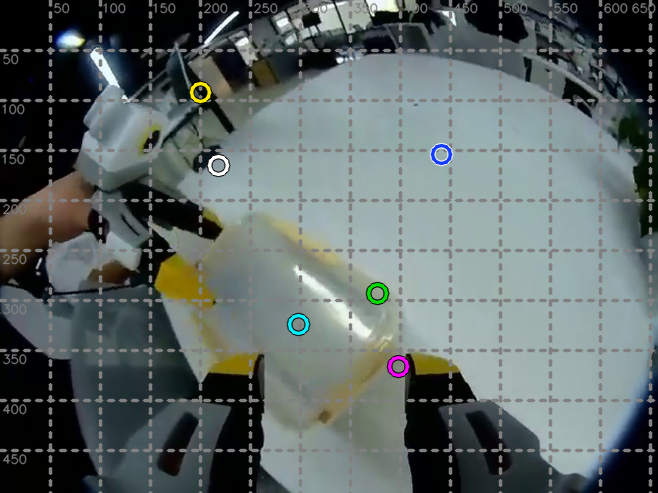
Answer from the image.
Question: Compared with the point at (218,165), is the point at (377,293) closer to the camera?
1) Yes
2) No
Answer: 1

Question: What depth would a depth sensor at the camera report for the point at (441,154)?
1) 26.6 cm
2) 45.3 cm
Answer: 1

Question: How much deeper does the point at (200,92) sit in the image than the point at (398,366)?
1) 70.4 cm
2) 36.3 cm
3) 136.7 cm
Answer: 2

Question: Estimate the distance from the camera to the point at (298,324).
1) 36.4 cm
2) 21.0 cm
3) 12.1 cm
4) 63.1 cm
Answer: 2

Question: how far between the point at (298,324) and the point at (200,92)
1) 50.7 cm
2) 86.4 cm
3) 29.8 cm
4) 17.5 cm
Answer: 2

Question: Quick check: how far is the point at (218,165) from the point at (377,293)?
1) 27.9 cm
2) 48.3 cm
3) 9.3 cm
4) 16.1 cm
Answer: 2

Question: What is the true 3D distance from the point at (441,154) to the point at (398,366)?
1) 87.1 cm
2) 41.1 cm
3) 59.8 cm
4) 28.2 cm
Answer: 4

